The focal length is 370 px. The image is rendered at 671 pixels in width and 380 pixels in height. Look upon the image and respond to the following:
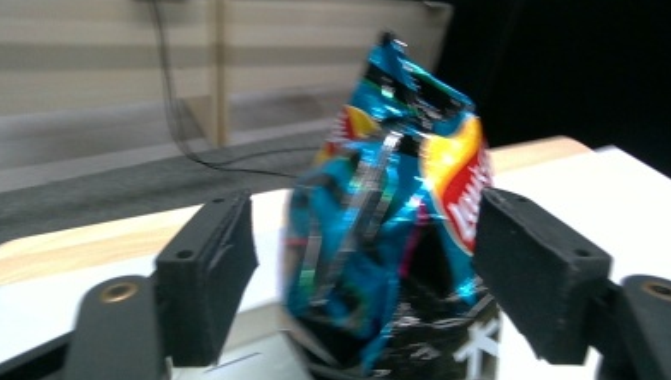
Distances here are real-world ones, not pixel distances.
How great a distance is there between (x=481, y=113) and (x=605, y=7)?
0.526 m

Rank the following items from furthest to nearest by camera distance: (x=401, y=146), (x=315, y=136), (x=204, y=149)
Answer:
(x=315, y=136) → (x=204, y=149) → (x=401, y=146)

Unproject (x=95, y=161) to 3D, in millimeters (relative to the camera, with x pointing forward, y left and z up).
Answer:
(1265, 835, 98)

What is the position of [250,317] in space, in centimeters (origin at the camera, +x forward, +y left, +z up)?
(24.1, 5.5, -8.3)

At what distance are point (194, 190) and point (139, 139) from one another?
0.956 feet

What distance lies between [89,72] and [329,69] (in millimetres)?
898

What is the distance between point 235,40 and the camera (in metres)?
1.296

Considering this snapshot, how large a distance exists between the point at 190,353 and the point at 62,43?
1.248m

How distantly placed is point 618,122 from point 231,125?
143.0cm

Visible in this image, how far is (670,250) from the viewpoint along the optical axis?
0.416m

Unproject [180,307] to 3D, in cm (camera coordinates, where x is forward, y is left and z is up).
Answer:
(6.9, 2.9, -2.2)

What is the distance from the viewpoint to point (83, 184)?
1193 mm

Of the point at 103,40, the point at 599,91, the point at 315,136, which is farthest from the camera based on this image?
the point at 315,136

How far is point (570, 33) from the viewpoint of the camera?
127.6 centimetres

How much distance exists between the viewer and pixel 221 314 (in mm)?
77

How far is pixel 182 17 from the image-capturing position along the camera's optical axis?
1137 mm

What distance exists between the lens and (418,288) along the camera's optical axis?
0.403ft

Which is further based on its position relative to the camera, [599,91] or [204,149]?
[204,149]

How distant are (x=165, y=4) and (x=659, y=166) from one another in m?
1.557

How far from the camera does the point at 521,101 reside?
146.1 centimetres

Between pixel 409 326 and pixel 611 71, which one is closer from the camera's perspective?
pixel 409 326

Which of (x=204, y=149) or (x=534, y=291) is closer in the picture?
(x=534, y=291)

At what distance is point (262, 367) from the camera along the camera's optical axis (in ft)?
0.771
